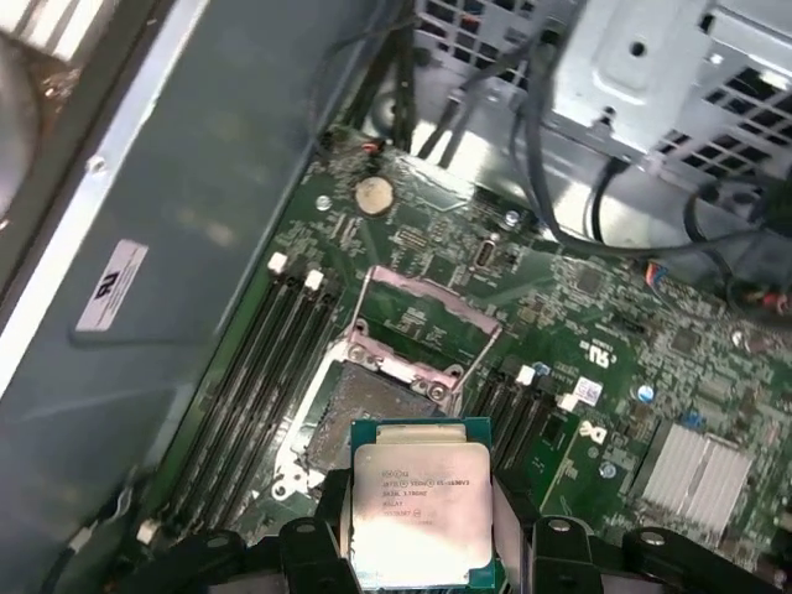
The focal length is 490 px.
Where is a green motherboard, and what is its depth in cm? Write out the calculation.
Pixel: (645, 378)
Edge pixels: (233, 317), (757, 558)
Apparent size = √((757 - 233)² + (558 - 317)²) = 577 px
True size ≈ 29.8 cm
Depth = focal length × true size / apparent size = 490 × 29.8 / 577 = 25.3 cm
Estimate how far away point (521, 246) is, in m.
0.261
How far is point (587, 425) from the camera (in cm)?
25.5
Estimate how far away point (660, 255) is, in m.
0.249
